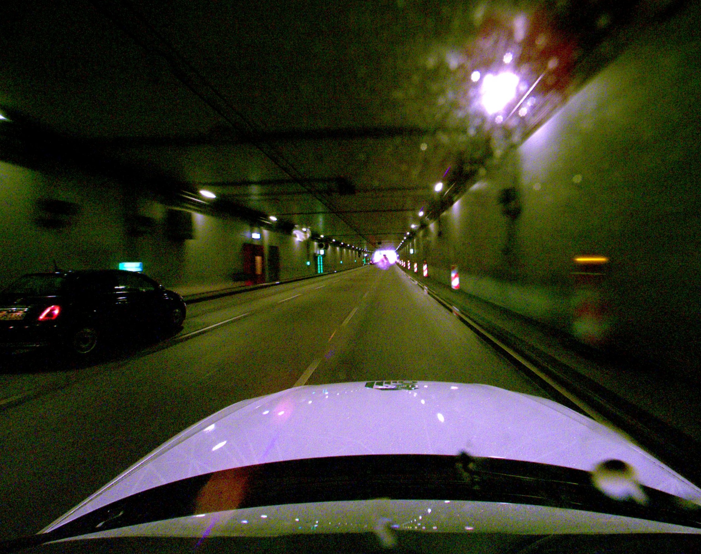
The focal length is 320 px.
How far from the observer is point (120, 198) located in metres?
12.0

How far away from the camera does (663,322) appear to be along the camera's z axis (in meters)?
3.39

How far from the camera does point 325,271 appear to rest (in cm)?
4439

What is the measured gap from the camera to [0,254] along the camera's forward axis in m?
8.67

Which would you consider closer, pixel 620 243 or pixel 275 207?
pixel 620 243

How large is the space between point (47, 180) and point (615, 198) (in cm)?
1320

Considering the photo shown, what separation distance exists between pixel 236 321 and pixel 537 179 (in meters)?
7.96

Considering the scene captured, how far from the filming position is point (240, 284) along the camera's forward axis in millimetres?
20783

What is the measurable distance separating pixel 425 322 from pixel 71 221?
34.8 feet

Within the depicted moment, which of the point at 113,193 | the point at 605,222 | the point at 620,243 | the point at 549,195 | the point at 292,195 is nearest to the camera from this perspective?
the point at 620,243

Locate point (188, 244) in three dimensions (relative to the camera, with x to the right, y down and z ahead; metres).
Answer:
(-7.38, -1.51, 15.76)

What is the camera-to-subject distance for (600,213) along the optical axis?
4.44 metres

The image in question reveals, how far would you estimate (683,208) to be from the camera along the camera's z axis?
3.08 metres

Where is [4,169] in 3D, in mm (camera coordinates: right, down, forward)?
(-8281, -2584, 8641)

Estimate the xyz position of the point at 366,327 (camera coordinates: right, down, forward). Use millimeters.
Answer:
(404, 1150, 7650)

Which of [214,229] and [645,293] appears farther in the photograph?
[214,229]

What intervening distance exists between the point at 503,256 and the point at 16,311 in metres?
9.74

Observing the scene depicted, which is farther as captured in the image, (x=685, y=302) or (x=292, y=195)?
(x=292, y=195)

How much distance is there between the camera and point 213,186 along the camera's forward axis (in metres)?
15.4

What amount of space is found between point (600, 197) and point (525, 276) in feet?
9.78

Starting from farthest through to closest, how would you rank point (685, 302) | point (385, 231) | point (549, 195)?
point (385, 231) → point (549, 195) → point (685, 302)

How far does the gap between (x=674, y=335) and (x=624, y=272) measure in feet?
3.37

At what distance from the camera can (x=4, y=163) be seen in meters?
8.63
